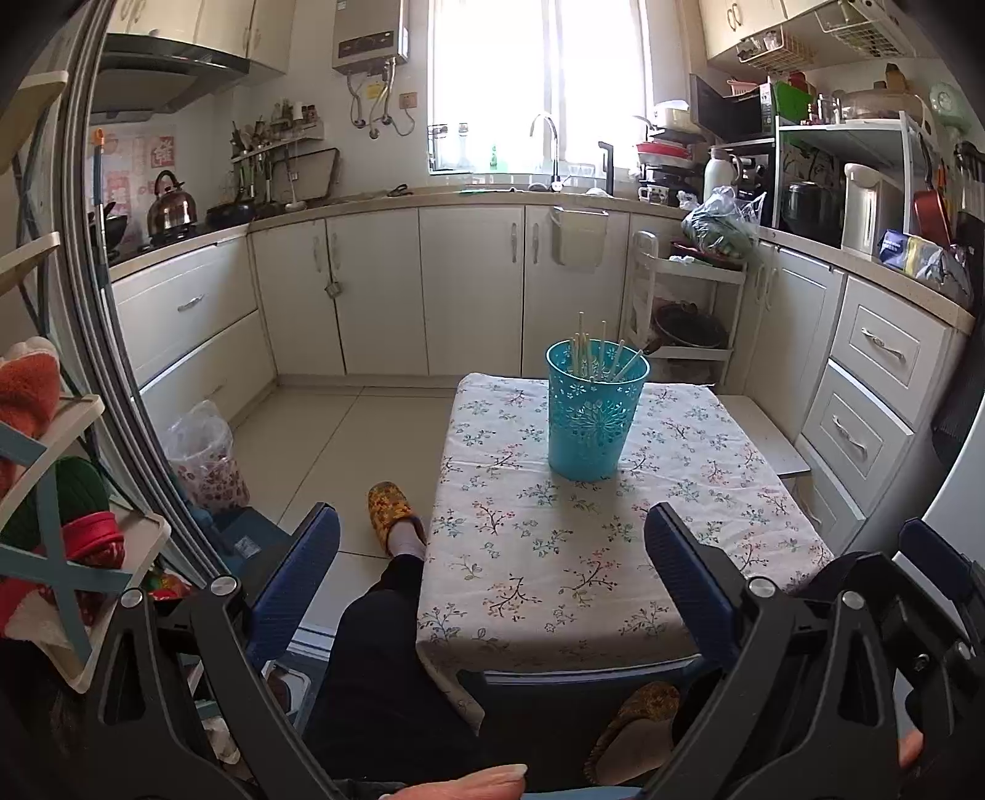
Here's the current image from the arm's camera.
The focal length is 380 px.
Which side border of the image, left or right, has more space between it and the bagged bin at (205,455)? right
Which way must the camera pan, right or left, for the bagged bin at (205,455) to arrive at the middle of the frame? left
